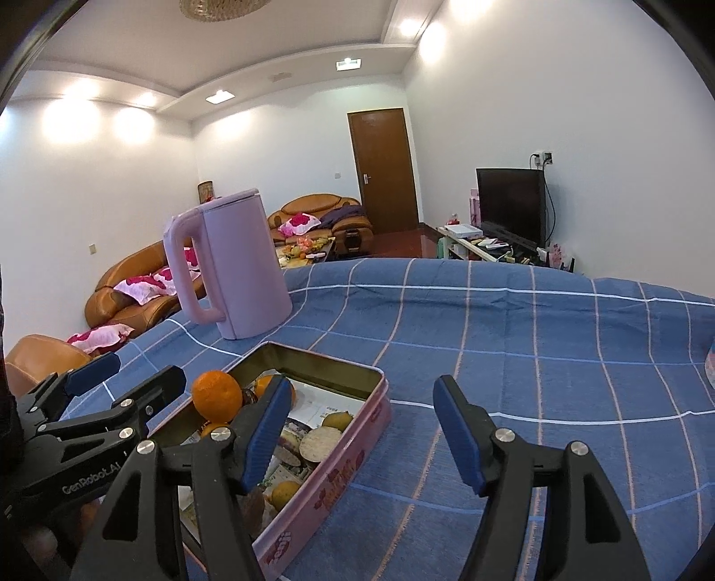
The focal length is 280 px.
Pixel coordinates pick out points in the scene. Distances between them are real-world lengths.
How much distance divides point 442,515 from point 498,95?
87.33 inches

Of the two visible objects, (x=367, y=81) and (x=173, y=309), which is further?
(x=367, y=81)

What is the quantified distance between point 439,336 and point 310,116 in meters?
4.366

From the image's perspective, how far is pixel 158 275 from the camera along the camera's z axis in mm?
2012

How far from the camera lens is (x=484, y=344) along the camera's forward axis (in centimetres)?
28.9

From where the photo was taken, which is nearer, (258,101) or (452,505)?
(452,505)

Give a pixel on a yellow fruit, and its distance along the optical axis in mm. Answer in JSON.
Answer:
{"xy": [286, 491], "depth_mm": 148}

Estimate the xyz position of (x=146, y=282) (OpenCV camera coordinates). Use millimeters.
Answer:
(-1790, -213, 1779)

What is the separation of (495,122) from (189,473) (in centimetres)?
229.1

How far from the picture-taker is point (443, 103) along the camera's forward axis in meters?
2.222

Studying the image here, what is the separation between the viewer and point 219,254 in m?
0.341

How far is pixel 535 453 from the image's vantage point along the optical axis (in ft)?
0.213

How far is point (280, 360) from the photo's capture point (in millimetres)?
295

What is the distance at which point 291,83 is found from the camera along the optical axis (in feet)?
9.994

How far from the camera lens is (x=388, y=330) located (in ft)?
1.153

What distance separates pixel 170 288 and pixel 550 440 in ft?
8.338

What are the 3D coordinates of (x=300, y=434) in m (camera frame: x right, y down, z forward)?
(-0.045, 0.095, 0.187)

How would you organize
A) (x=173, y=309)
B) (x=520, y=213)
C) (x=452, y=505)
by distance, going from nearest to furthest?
(x=452, y=505) → (x=520, y=213) → (x=173, y=309)
